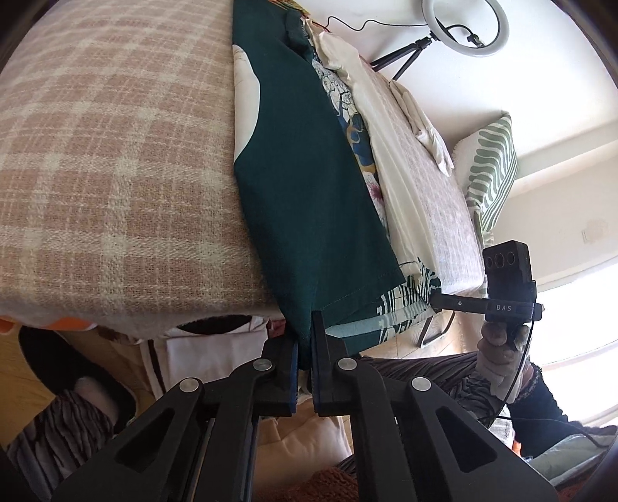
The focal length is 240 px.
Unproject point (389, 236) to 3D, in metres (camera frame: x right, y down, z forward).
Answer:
(0.081, -0.019, 0.218)

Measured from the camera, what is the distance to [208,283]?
0.336 feet

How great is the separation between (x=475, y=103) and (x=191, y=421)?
1108 mm

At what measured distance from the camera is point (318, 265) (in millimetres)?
146

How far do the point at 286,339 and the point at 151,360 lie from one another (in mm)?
371

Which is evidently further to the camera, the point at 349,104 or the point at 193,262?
the point at 349,104

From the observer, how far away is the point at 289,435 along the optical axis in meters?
0.286

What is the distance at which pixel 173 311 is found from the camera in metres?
0.092

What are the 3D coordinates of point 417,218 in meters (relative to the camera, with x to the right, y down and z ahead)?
(0.130, -0.043, 0.251)

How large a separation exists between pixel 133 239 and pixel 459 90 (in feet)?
3.255

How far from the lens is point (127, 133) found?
0.087 meters

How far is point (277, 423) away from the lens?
305mm

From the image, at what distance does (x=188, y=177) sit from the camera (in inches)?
4.17

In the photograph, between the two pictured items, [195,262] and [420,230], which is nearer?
[195,262]

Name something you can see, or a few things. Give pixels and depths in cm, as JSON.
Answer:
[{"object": "plaid-covered bed", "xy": [116, 154], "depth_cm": 8.2}]

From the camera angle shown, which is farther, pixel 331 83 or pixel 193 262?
pixel 331 83

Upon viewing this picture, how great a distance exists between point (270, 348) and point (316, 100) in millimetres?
210

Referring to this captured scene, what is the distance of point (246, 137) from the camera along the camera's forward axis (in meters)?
0.130
